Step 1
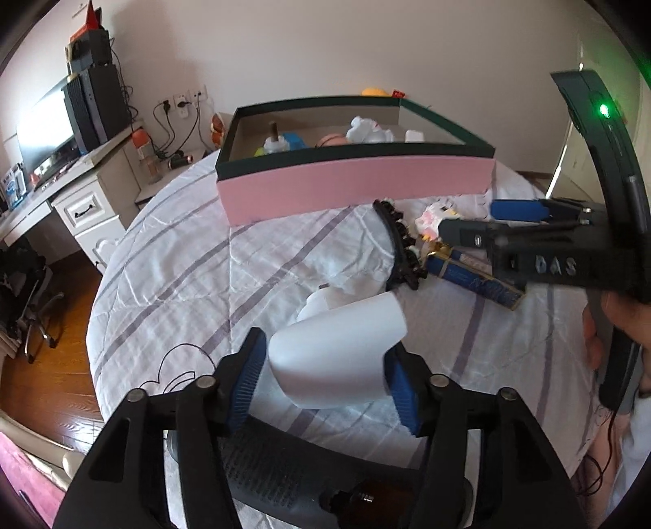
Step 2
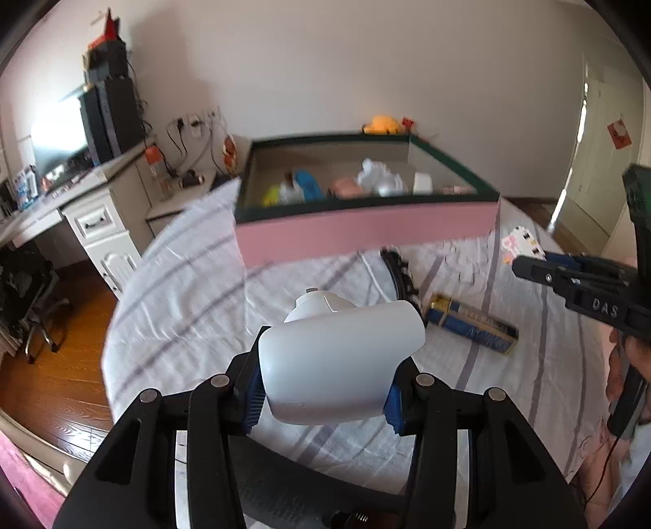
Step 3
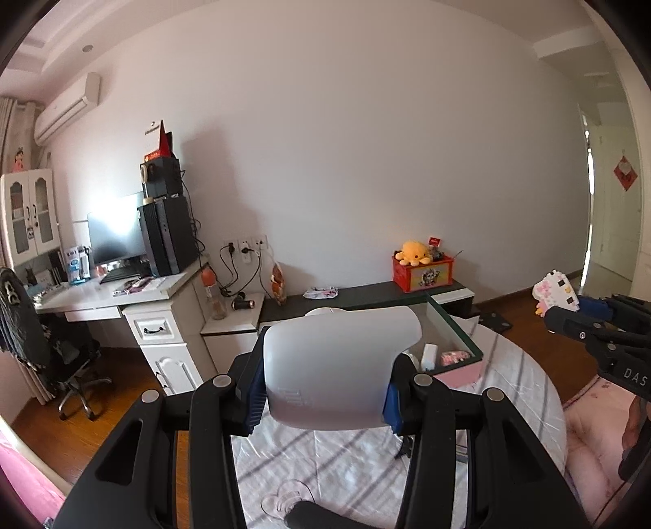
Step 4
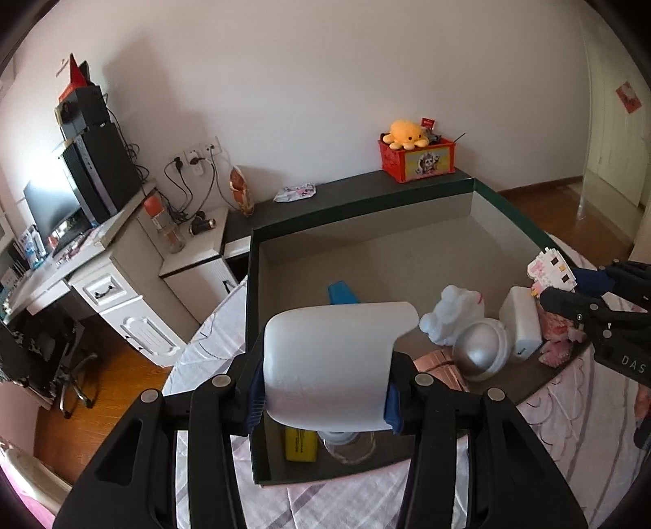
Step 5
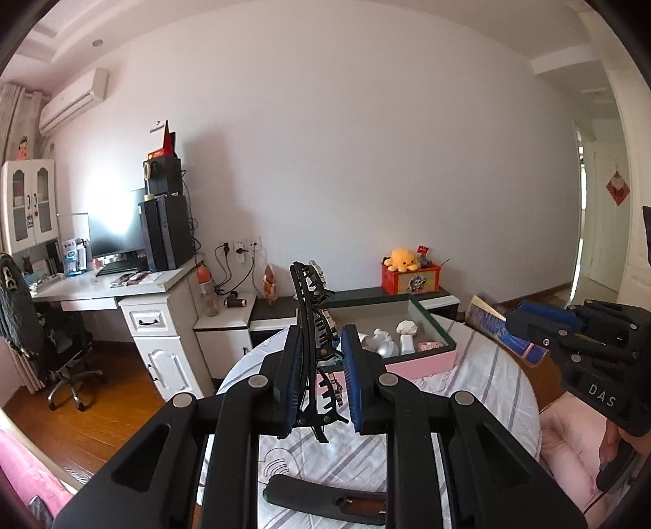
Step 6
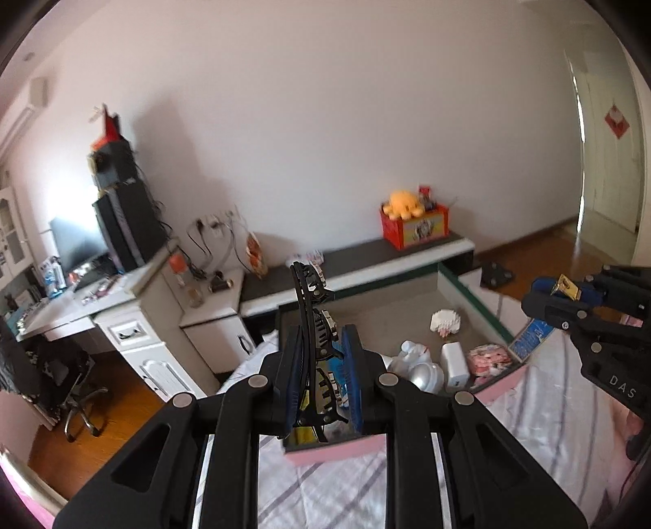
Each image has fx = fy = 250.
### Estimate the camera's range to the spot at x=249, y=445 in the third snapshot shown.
Approx. 275 mm.

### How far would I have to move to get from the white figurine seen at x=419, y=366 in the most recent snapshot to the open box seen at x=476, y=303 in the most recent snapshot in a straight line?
Approx. 133 mm.

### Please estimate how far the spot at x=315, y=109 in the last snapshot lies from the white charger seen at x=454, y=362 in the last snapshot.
Approx. 1192 mm.

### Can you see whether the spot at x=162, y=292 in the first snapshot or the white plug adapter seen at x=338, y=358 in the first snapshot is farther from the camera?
The spot at x=162, y=292 in the first snapshot.

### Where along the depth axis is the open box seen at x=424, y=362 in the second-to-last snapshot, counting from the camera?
Approx. 370 mm.

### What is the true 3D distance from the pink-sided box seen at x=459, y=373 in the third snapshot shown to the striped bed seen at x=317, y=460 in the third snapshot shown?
Approx. 243 mm.

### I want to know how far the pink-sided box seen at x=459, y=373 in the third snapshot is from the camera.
Approx. 317 mm.

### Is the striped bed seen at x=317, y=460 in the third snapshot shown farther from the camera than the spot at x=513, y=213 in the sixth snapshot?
No.

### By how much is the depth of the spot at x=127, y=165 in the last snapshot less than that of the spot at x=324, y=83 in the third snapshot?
336 mm.

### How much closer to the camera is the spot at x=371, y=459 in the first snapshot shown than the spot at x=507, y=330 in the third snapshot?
1294 mm.

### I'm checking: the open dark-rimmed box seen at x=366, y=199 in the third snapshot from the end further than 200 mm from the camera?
Yes.

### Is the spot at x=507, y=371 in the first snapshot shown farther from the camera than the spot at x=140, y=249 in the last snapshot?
No.

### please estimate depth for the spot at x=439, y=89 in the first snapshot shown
Approx. 1125 mm.

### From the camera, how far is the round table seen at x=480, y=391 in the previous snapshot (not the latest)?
Approx. 311 mm.

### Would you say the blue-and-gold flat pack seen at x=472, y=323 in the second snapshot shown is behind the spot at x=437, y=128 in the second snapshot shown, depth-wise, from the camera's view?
No.

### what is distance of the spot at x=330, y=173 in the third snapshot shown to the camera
Approx. 1312 mm.

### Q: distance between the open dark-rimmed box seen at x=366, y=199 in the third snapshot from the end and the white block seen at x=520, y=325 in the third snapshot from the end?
Approx. 192 mm.

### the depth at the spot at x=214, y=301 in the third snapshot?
Approx. 1178 mm.

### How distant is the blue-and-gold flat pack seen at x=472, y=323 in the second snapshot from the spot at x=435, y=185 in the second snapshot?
Approx. 262 mm.

